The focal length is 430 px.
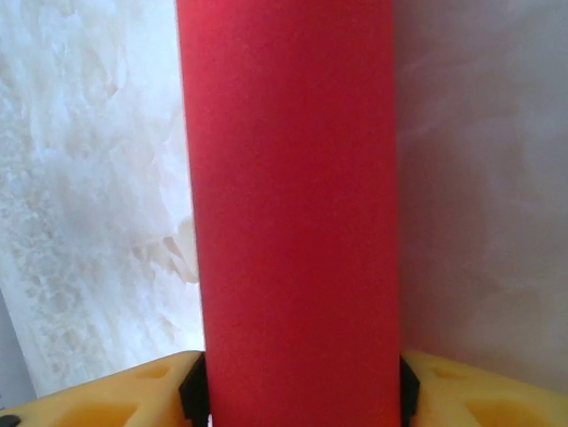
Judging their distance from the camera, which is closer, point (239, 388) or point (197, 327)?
point (239, 388)

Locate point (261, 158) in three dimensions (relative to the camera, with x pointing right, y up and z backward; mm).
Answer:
(-4, 9, -70)

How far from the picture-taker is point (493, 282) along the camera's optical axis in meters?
0.084

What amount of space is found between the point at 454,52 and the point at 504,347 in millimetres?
60

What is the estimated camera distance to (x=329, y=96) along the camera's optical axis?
0.067 m

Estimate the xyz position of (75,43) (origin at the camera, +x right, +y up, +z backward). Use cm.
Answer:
(-9.5, 7.7, -19.5)

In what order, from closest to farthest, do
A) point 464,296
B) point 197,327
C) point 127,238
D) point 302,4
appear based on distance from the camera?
point 302,4 → point 464,296 → point 197,327 → point 127,238

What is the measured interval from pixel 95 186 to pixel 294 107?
186 millimetres

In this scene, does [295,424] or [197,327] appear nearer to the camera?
[295,424]

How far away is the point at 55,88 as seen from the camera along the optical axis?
0.228 meters

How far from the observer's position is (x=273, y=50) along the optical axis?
66mm

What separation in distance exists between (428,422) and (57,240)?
29.8 centimetres

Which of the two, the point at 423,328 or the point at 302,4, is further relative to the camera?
the point at 423,328

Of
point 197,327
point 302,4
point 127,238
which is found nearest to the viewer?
point 302,4

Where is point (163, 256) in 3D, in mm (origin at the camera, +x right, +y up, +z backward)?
(-53, -19, -188)

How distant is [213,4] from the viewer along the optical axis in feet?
0.226

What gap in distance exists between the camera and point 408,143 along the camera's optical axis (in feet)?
0.293

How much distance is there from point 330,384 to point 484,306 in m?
0.037

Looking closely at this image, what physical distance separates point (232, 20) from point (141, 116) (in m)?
0.112

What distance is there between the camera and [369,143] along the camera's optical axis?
7.0 centimetres

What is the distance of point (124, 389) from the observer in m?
0.073

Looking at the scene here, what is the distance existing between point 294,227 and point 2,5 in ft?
0.908

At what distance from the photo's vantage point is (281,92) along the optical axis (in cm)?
6.7
